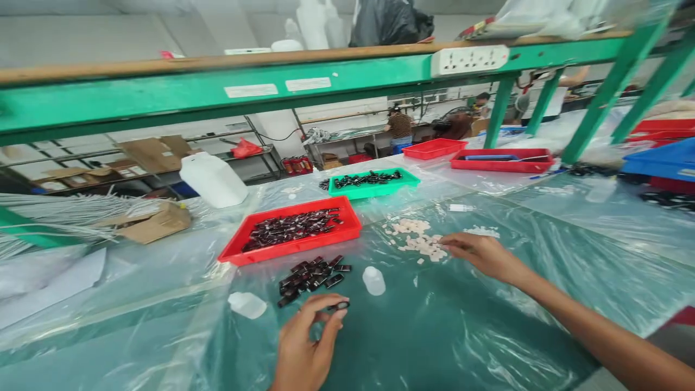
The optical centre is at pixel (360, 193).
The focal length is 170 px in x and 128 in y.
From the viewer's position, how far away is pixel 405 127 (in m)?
2.576

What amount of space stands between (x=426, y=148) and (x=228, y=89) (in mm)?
1105

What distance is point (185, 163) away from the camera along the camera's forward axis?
2.175 ft

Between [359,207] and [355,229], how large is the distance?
6.73 inches

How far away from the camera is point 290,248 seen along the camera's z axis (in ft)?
1.529

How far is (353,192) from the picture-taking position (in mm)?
712

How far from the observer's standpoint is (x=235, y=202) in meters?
0.821

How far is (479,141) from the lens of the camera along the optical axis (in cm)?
113.6

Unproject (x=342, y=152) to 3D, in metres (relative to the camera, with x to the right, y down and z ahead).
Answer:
(-0.413, -1.246, 3.839)

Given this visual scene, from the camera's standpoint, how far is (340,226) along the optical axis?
547 mm

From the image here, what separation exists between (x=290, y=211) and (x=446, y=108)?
12.507ft

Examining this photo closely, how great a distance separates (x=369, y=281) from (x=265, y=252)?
0.309 meters

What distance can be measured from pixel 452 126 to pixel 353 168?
1071 mm

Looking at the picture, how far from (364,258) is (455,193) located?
0.462m

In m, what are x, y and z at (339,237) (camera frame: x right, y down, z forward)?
(-0.060, 0.161, 0.478)

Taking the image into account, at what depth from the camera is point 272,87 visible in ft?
0.916

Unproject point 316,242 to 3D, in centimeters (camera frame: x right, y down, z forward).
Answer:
(-12.5, 17.8, 47.4)

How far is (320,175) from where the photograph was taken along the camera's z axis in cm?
104.5
